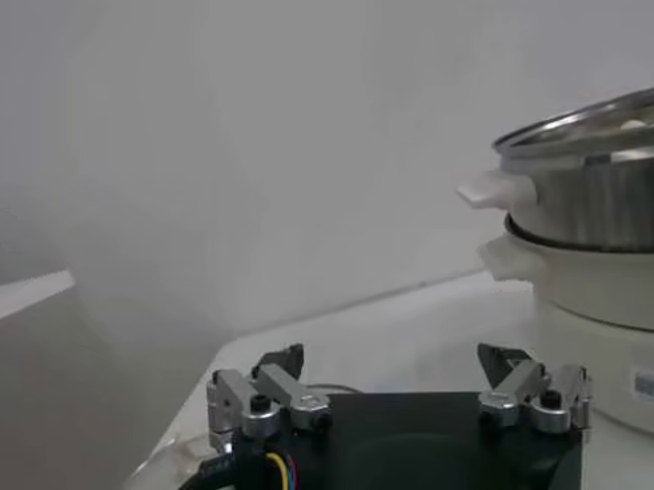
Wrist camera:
If I'm looking through this camera, how far away is the spot at (x=469, y=37)? (Unit: inches) Use a full sentence.
Answer: The range from the camera to the spot at (x=469, y=37) is 24.0 in.
Who is nearer to the camera, the spot at (x=465, y=310) or the spot at (x=327, y=139)? Use a full sentence.
Answer: In the depth comparison of the spot at (x=465, y=310) and the spot at (x=327, y=139), the closer one is the spot at (x=465, y=310).
From the camera's point of view, which is nearer: the spot at (x=533, y=239) or the spot at (x=364, y=173)? Use a full sentence.
Answer: Between the spot at (x=364, y=173) and the spot at (x=533, y=239), the nearer to the camera turns out to be the spot at (x=533, y=239).
Compute the depth of the spot at (x=167, y=71) in camera coordinates. (Unit: inches) Use a full sentence.
Answer: The camera is separated from the spot at (x=167, y=71) by 25.7 in.
Find the distance between the spot at (x=465, y=310) and the spot at (x=364, y=173). (Unit: inches) Use a full sentence.
Answer: distance from the spot at (x=465, y=310) to the spot at (x=364, y=173) is roughly 10.0 in
Find the distance between the spot at (x=204, y=129) and the camera. (Unit: inches) Use a full sentence.
Answer: The spot at (x=204, y=129) lies at roughly 26.4 in from the camera.
How far from the spot at (x=533, y=239) is the spot at (x=204, y=129)? (Unit: inches) Use a full sentence.
Answer: The straight-line distance between the spot at (x=204, y=129) and the spot at (x=533, y=239) is 20.4 in.
